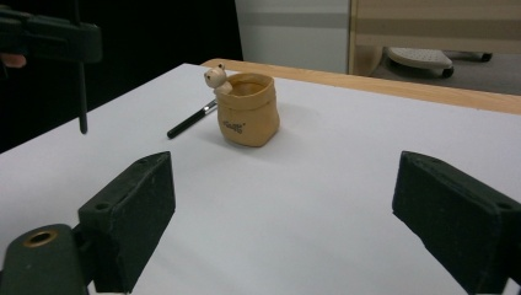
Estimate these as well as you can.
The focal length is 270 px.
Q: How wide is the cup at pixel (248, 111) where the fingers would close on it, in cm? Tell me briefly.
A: Just about 8.0 centimeters.
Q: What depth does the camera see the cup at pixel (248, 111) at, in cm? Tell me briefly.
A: Somewhere near 32.3 centimeters.
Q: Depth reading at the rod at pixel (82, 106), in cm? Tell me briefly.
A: Depth: 22.2 centimeters.
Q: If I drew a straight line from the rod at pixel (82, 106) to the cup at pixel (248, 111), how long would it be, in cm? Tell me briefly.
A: Estimated: 16.9 centimeters.
